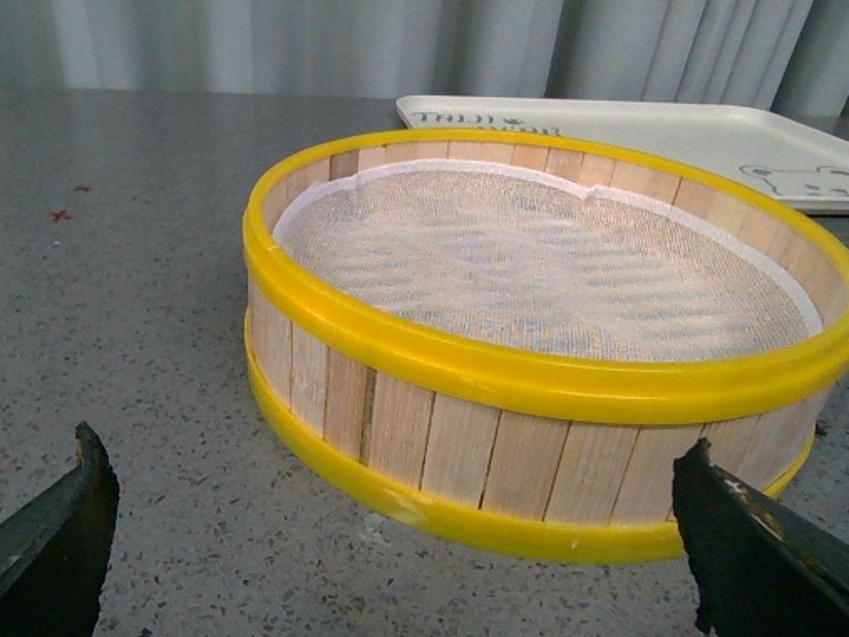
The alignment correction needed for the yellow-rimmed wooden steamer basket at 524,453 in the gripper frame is 4.3 centimeters right and 4.6 centimeters down.
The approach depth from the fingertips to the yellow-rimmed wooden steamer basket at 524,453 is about 6.2 centimeters.
